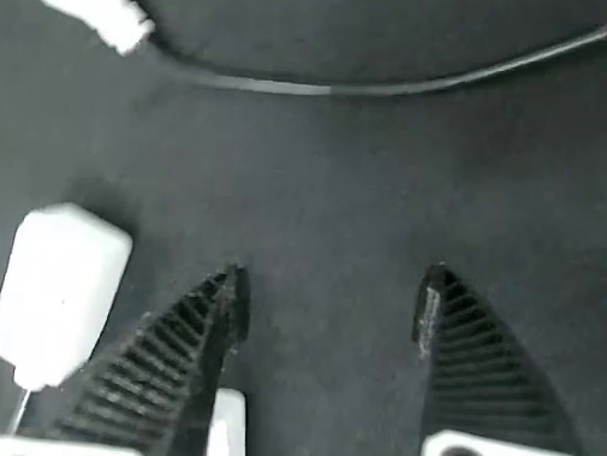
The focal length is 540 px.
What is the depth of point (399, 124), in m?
0.15
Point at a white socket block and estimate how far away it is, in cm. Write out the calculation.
Location: (61, 294)
Opposite edges: (3, 282), (106, 319)
Apparent span = √((106 - 3)² + (319 - 282)²) = 109 px
True span ≈ 3.3 cm
Depth = focal length × true span / apparent span = 540 × 3.3 / 109 = 16.3 cm
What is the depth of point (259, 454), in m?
0.18
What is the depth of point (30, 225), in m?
0.16
